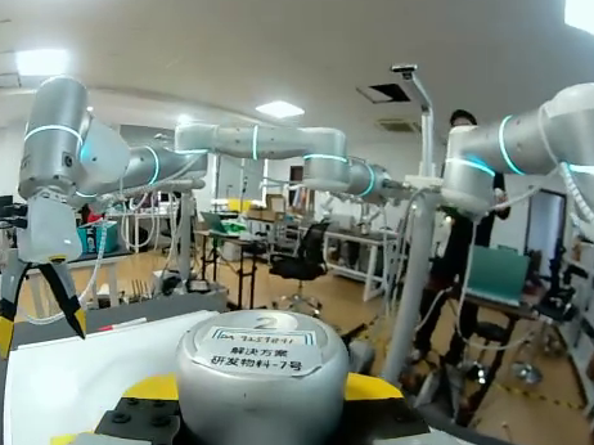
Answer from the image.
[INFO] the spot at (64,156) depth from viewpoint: 248 mm
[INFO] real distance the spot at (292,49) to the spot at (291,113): 1994 mm
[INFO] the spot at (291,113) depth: 4352 mm
